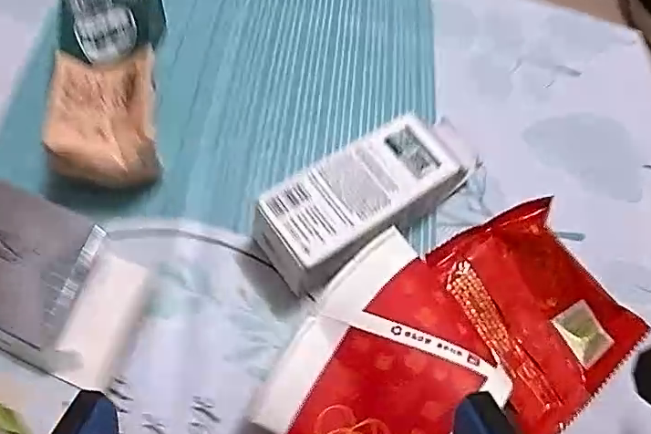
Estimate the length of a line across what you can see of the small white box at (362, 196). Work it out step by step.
Actual size ~ 3.8 cm
Edge pixels: (333, 154), (384, 228)
Size in pixels = sqrt((384 - 333)**2 + (228 - 154)**2) = 90 px
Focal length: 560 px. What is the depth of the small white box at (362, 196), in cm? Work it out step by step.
Distance from the camera = focal length * actual size / size in pixels = 560 * 3.8 / 90 = 23.6 cm
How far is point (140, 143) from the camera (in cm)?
24.1
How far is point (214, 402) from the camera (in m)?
0.226
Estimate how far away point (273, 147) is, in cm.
27.8
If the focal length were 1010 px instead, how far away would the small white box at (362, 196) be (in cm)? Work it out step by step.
Distance from the camera = focal length * actual size / size in pixels = 1010 * 3.8 / 90 = 42.6 cm
